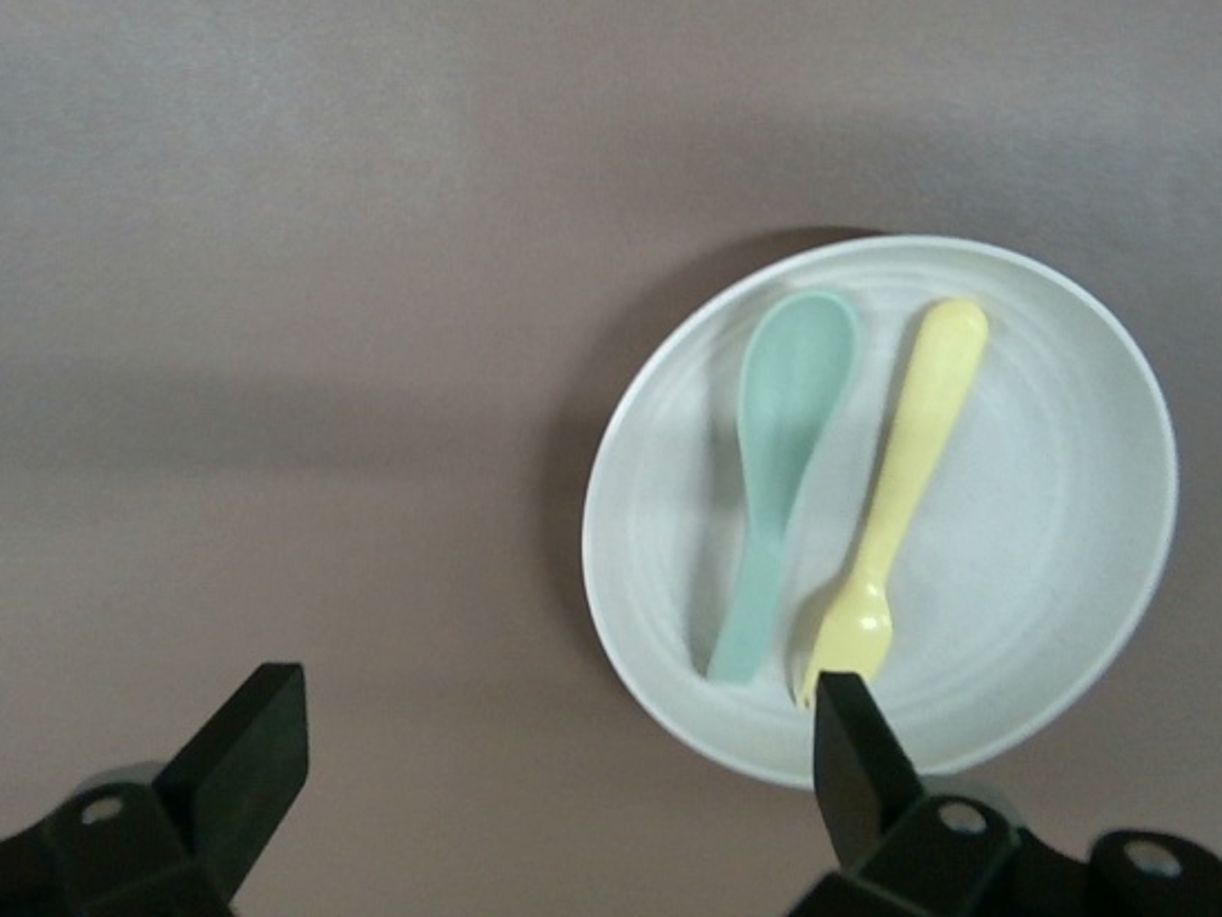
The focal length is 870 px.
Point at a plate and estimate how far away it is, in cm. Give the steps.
Position in the image: (1033, 558)
Opposite edges: (583, 540), (1175, 476)
Size in the image = √((1175 - 583)² + (540 - 476)²) = 595 px
Actual size ≈ 20.1 cm
Depth = focal length × actual size / size in the image = 870 × 20.1 / 595 = 29.4 cm
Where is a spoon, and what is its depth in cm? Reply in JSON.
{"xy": [799, 360], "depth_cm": 27.7}
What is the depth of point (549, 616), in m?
0.316
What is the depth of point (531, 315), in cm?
28.3
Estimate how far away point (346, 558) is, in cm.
30.4
